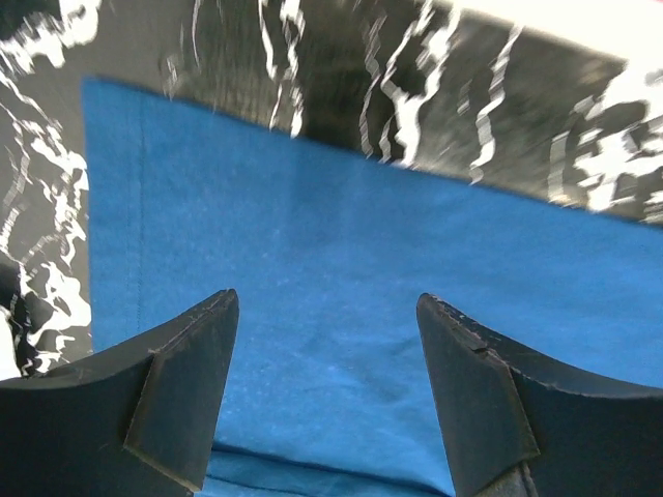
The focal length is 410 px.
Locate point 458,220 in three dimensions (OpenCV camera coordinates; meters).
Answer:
(0.062, -0.016, 0.201)

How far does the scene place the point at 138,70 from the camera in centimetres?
18.0

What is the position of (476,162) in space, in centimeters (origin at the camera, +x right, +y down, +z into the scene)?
(6.8, -4.3, 19.1)

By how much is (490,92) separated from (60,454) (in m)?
0.193

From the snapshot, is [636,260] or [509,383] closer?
[509,383]

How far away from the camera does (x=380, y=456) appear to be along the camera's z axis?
258mm

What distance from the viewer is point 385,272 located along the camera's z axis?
212 millimetres

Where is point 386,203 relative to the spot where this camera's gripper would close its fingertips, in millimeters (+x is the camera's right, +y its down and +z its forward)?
(28, -43, 50)

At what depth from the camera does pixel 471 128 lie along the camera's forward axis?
7.32 inches

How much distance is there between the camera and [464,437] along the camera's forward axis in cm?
10.0

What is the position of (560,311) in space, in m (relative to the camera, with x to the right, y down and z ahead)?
(0.124, 0.032, 0.218)

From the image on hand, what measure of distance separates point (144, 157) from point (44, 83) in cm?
5.4

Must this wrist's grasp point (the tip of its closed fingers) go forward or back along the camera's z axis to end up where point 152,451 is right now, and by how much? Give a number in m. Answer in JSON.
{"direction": "back", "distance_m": 0.068}

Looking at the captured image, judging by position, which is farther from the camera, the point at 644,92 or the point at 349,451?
the point at 349,451

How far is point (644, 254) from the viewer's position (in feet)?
0.669

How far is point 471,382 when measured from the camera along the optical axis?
0.095 m

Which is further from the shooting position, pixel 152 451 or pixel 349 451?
pixel 349 451

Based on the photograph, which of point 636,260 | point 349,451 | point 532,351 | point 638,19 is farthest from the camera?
point 349,451

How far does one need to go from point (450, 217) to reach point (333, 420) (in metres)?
0.143

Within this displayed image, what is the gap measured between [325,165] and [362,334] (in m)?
0.096

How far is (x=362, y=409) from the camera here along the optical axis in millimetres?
245

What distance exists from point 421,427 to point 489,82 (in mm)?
197

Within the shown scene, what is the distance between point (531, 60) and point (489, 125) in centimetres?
3.1

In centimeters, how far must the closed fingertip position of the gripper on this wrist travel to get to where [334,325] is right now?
7.8

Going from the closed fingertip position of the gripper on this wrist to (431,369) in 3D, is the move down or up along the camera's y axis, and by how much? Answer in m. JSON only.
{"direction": "down", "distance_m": 0.019}

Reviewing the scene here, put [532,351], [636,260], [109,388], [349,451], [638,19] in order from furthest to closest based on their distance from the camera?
1. [349,451]
2. [636,260]
3. [638,19]
4. [532,351]
5. [109,388]

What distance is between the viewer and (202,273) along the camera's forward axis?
0.704ft
